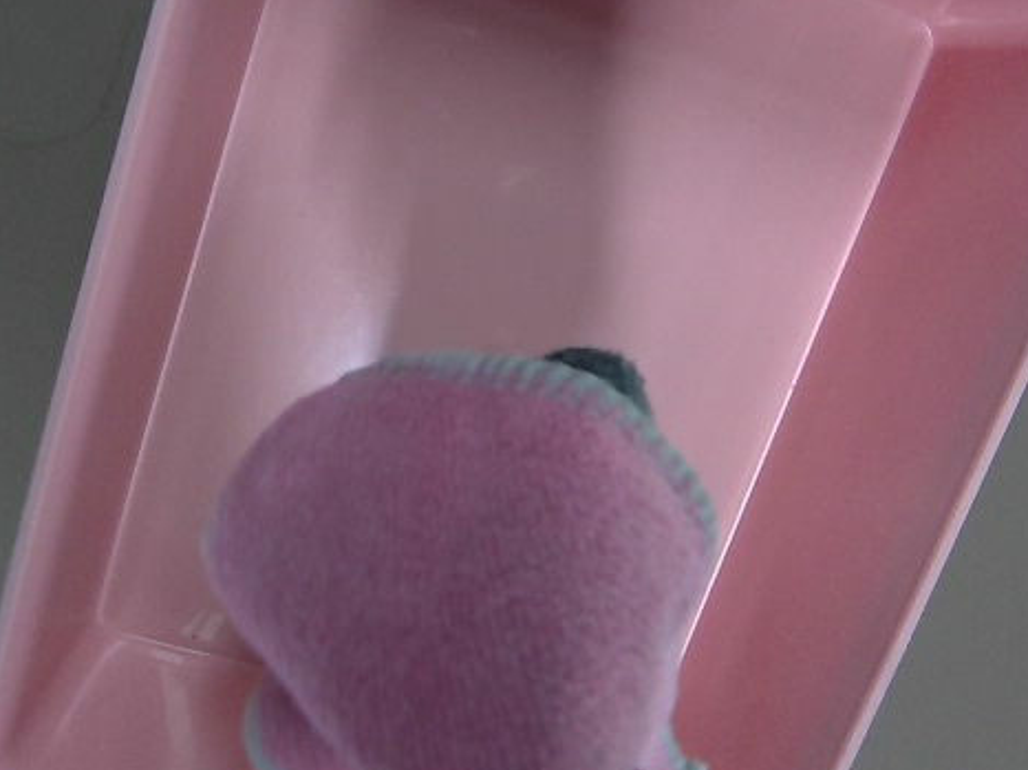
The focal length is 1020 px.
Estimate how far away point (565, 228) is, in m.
0.356
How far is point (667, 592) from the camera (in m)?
0.174
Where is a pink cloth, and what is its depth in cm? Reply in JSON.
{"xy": [464, 592], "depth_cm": 16.9}
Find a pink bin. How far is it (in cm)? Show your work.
Pixel: (1004, 298)
Opposite edges: (98, 234), (986, 465)
Size in the image = sqrt((986 - 98)^2 + (465 - 234)^2) = 918 px
Actual size: about 24.4 cm
Depth = focal length * actual size / size in the image = 1020 * 24.4 / 918 = 27.1 cm
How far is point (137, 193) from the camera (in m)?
0.257
